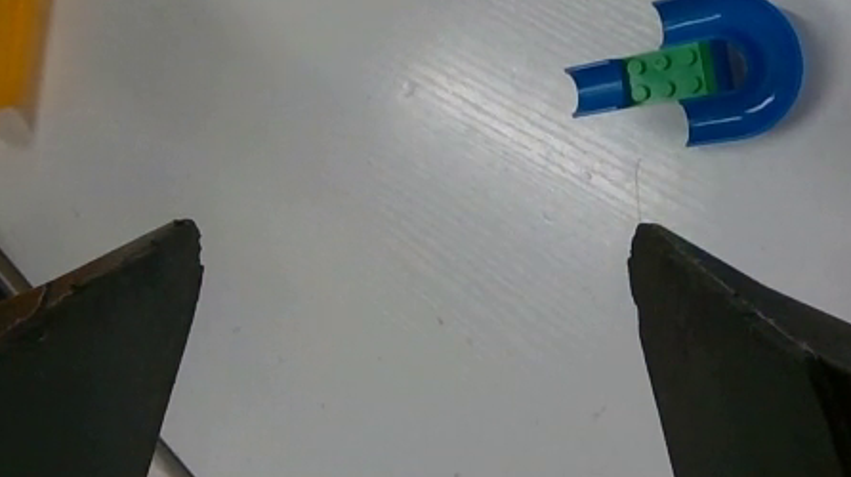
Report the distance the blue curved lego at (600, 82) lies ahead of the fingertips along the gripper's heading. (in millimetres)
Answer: Approx. 83 millimetres.
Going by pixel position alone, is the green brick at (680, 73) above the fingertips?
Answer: Yes.
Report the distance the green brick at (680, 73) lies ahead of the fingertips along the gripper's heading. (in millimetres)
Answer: Approx. 77 millimetres.
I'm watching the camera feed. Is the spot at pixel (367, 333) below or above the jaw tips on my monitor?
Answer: Below.
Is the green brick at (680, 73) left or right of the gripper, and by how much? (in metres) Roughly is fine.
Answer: 0.08 metres to the right.
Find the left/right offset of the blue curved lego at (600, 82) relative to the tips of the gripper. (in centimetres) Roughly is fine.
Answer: 5 centimetres to the right.
